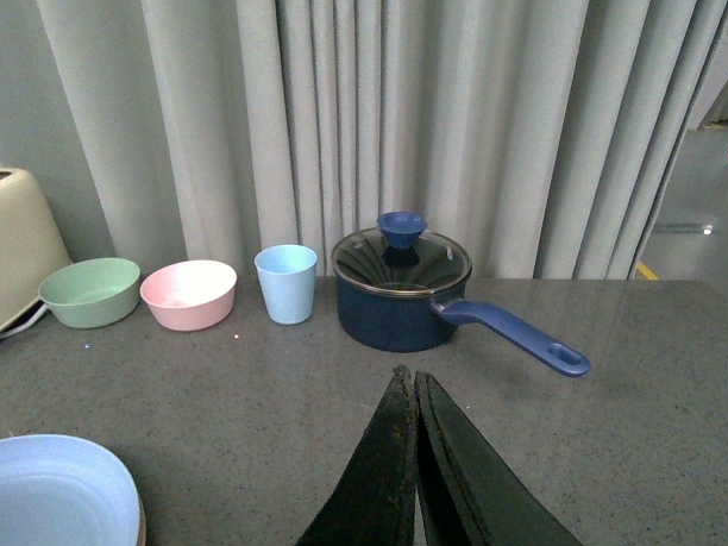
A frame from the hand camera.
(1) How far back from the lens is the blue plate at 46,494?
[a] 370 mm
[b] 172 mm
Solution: a
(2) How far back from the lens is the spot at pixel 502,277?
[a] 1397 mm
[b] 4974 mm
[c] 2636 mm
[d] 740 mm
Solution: d
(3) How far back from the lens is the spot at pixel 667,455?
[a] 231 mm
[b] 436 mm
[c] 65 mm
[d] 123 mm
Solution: b
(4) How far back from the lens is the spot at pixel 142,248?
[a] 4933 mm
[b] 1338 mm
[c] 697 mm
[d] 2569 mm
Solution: c
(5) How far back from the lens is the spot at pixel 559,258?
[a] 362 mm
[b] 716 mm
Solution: b
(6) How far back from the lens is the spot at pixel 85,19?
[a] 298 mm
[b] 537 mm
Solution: b
